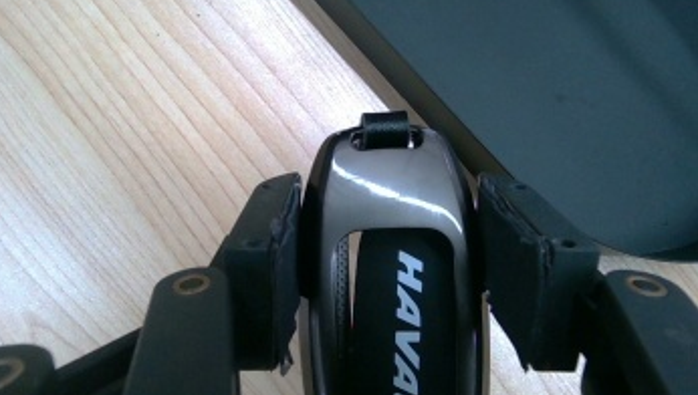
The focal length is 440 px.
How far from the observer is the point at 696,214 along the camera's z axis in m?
0.179

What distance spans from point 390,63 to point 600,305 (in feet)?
0.398

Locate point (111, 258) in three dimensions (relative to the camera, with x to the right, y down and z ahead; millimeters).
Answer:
(-91, 24, 169)

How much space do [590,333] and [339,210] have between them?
50 mm

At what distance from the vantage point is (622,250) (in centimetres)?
16.3

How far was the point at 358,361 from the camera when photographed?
3.41 inches

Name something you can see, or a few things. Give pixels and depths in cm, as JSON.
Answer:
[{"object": "glossy dark key fob", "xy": [394, 244], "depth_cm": 9.0}, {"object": "black oval tray", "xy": [571, 71], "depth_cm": 18.4}]

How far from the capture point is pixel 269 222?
82mm

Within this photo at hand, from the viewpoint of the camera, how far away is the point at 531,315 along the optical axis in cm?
7.4

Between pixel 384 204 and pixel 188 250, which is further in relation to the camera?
pixel 188 250

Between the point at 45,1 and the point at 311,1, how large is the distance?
0.111 meters

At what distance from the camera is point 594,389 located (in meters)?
0.068

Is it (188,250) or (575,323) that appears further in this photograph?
(188,250)

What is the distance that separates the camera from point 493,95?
0.181 m

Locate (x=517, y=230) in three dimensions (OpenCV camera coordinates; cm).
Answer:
(3.0, 0.6, 7.9)

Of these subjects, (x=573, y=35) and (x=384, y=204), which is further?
(x=573, y=35)

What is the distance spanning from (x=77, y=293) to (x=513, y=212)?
0.163 metres

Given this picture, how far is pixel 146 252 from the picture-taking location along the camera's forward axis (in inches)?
6.70
